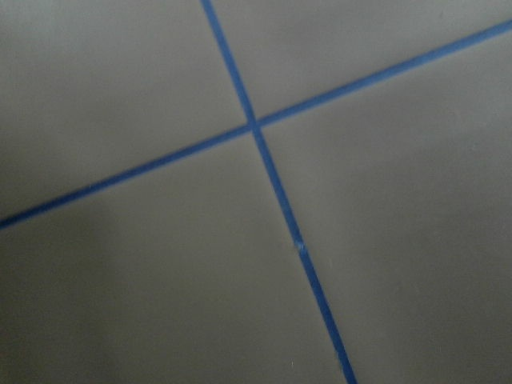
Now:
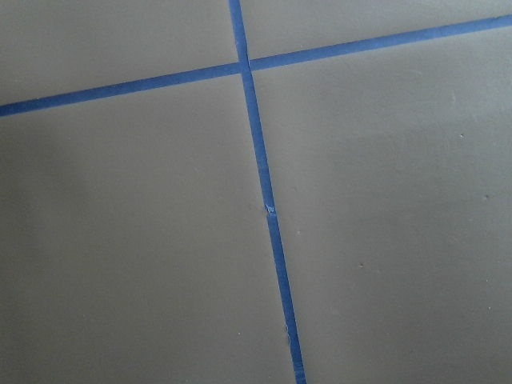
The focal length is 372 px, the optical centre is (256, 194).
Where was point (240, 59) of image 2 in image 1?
[248, 121]
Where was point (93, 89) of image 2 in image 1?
[132, 169]
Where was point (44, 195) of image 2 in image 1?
[107, 264]
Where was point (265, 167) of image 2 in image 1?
[288, 209]
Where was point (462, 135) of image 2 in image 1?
[473, 147]
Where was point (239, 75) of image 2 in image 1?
[250, 134]
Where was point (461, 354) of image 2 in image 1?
out of view
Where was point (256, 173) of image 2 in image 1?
[281, 216]
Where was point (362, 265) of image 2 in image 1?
[398, 286]
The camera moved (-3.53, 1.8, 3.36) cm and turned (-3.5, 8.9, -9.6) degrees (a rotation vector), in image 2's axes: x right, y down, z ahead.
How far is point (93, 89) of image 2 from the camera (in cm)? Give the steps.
Same point in image 1: (132, 169)
Lens distortion: small
With the camera's turn undone = (132, 169) rotated by (3.5, -8.9, 9.6) degrees = (71, 117)
Disparity in y = 117 − 89 = 28 px
Pixels from centre = 117 − 194 = -77 px
Depth = (focal length × move down − pixels from centre × move ahead) ÷ disparity = (372 × 1.8 − (-77) × 3.36) ÷ 28 = (669.6 − (-258.72)) ÷ 28 = 928.32 ÷ 28 = 33.2 cm
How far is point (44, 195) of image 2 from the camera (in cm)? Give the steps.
Same point in image 1: (107, 264)
Lens distortion: small
With the camera's turn undone = (107, 264) rotated by (3.5, -8.9, 9.6) degrees = (28, 213)
Disparity in y = 213 − 195 = 18 px
Pixels from centre = 213 − 194 = 19 px
Depth = (focal length × move down − pixels from centre × move ahead) ÷ disparity = (372 × 1.8 − 19 × 3.36) ÷ 18 = (669.6 − 63.84) ÷ 18 = 605.76 ÷ 18 = 33.7 cm
